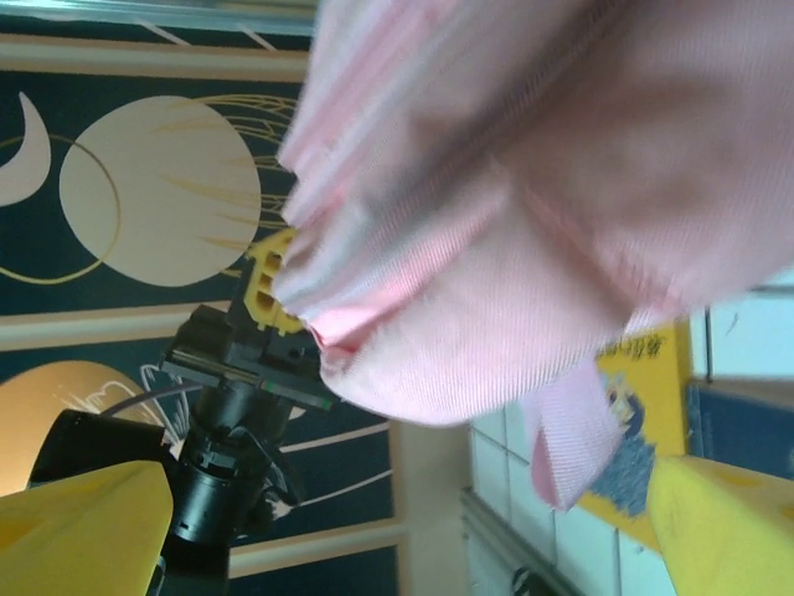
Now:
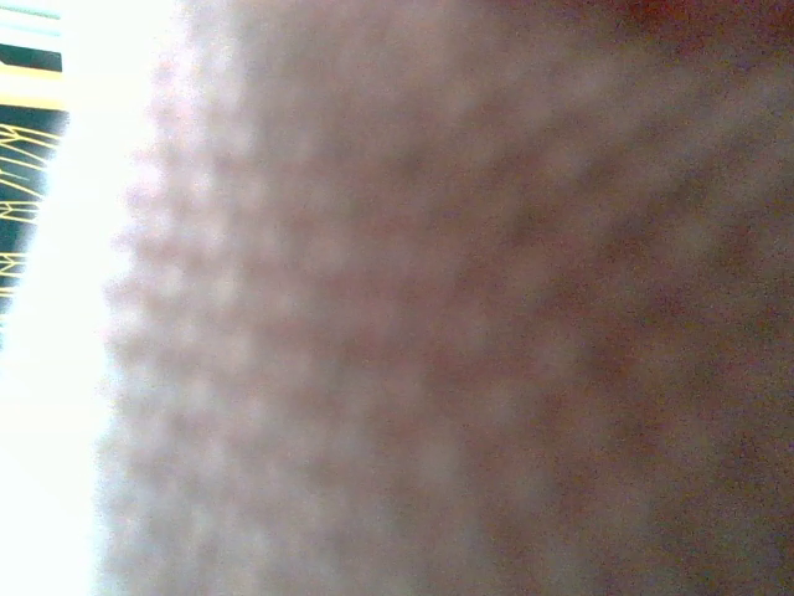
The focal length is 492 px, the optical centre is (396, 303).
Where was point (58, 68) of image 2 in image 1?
[311, 48]
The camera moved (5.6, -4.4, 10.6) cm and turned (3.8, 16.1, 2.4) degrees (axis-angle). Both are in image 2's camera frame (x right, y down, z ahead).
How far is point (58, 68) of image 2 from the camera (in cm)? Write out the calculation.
Match in image 1: (311, 48)
Lens distortion: small
Corrected for the turn = (311, 48) rotated by (-3.8, -16.1, -2.4) degrees = (152, 73)
Disparity in x = 152 - 58 = 94 px
Pixels from centre = 152 - 396 = -244 px
Depth = (focal length * move right - pixels from centre * move ahead) / disparity = (492 * 5.6 - (-244) * 10.6) / 94 = (2755.2 - (-2586.4)) / 94 = 5341.6 / 94 = 56.8 cm
